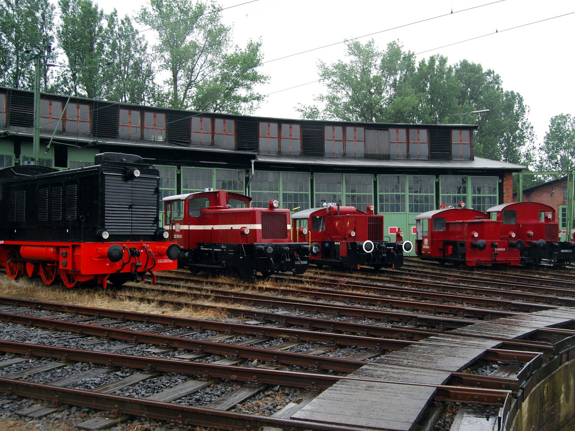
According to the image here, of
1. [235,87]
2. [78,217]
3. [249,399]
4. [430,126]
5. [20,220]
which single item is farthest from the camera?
[235,87]

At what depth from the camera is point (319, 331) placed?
26.1 ft

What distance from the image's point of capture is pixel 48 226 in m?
12.2

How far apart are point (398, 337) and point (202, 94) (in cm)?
3230

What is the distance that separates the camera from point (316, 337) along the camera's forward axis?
7373 mm

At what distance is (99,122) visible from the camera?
23.1m

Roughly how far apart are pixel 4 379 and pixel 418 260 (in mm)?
20466

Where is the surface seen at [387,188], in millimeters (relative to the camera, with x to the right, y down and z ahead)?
(5512, -1500, 26156)

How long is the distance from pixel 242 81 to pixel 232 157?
16847 millimetres

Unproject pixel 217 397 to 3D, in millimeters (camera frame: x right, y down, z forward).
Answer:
(-751, 1969, 5246)

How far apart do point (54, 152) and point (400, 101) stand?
3197 centimetres

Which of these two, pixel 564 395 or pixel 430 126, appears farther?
pixel 430 126

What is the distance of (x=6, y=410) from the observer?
504 centimetres

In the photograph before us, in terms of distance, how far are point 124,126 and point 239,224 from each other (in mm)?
12425

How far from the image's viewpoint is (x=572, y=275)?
16.7 meters

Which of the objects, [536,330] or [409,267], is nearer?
[536,330]

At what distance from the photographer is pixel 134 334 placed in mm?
7485

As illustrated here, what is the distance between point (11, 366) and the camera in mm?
6451

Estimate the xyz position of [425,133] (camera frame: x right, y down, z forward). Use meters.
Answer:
(8.21, -4.90, 28.41)

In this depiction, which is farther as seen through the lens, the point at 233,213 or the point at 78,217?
the point at 233,213

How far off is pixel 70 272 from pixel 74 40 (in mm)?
32260

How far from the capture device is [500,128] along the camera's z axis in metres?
52.5

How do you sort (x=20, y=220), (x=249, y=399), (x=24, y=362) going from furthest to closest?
(x=20, y=220)
(x=24, y=362)
(x=249, y=399)
